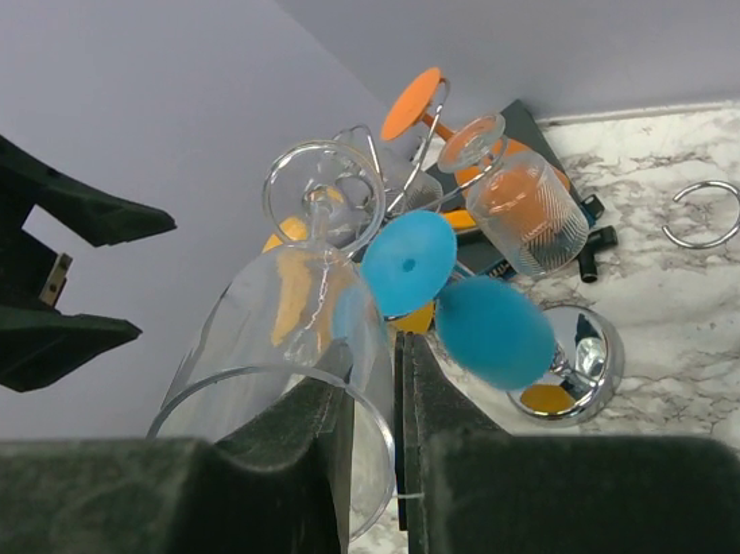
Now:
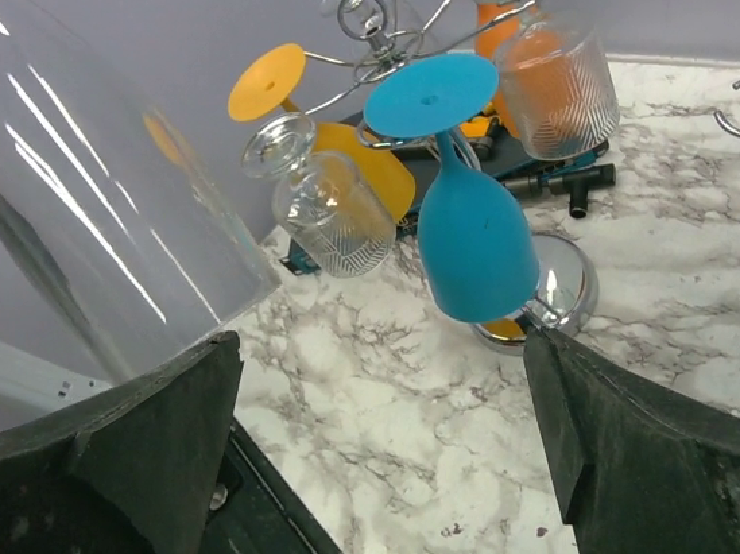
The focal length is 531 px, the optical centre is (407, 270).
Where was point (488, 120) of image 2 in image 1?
hidden
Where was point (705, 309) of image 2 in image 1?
[726, 354]
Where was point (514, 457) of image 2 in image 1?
hidden
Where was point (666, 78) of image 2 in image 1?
[643, 131]
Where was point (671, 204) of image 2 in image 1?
[673, 254]
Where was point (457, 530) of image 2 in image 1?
out of view
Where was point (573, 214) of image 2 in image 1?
[585, 280]
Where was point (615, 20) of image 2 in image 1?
[584, 87]
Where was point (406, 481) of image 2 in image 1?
out of view
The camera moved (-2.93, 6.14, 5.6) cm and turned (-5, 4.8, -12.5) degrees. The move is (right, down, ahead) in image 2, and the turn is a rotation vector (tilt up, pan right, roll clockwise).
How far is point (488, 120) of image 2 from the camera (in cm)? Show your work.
Match in image 1: hidden, so can't triangulate
Depth by eye ≈ 69.9 cm
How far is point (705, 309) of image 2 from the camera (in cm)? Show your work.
Match in image 1: (726, 354)
Lens distortion: small
With the camera's turn undone = (726, 354) rotated by (5, -4.8, 12.5) degrees = (645, 363)
Parallax in x = 645 − 705 = -60 px
Pixels from centre = 645 − 407 = 238 px
Depth = (focal length × move right − pixels from centre × move ahead) ÷ parallax = (531 × (-2.93) − 238 × 5.6) ÷ (-60) = (-1555.83 − 1332.8) ÷ (-60) = -2888.63 ÷ (-60) = 48.1 cm
